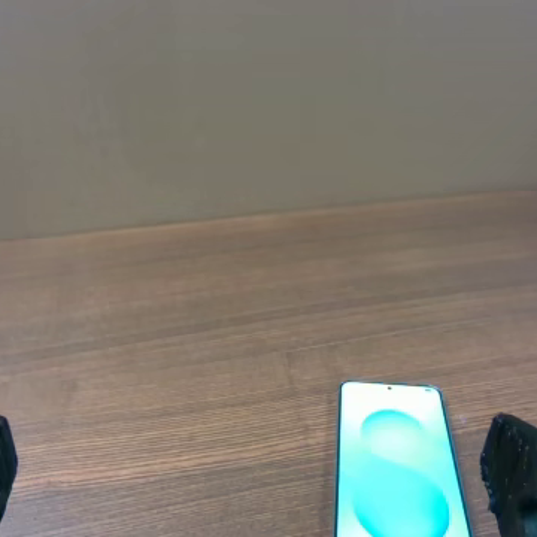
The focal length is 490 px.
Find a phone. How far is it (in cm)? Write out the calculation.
Position in the image: (399, 500)
Endpoints: (337, 459), (454, 459)
Apparent size = 454 - 337 = 117 px
Real size ~ 6.8 cm
Depth = focal length * real size / apparent size = 490 * 6.8 / 117 = 28.5 cm
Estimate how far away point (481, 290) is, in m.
0.458
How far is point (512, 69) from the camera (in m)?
0.597
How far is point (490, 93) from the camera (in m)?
0.608
